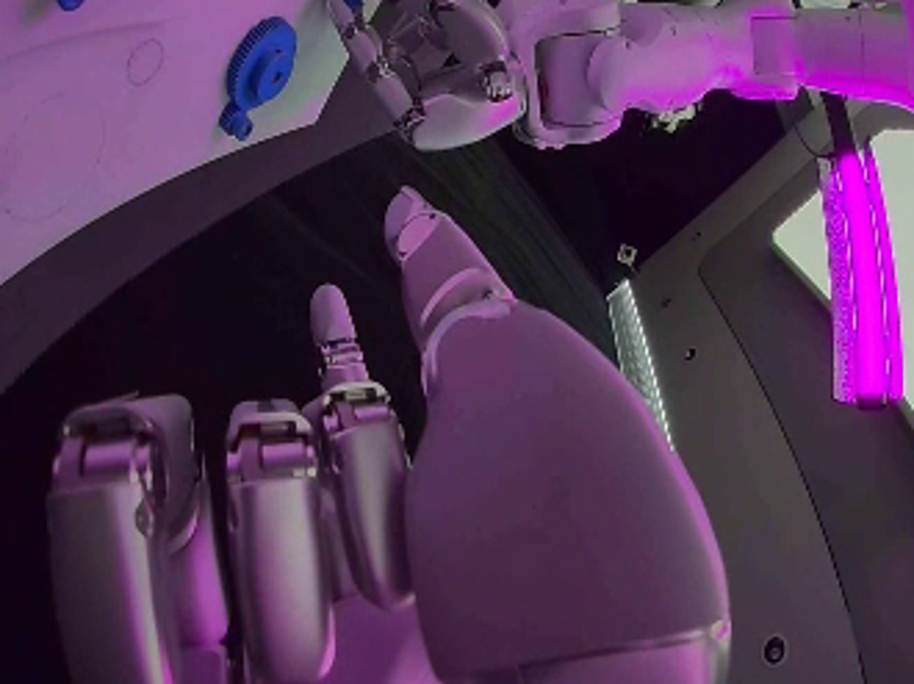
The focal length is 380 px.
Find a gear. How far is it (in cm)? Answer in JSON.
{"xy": [258, 62], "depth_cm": 21.6}
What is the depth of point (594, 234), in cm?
250.6
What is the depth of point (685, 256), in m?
2.233
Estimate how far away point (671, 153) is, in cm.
217.8
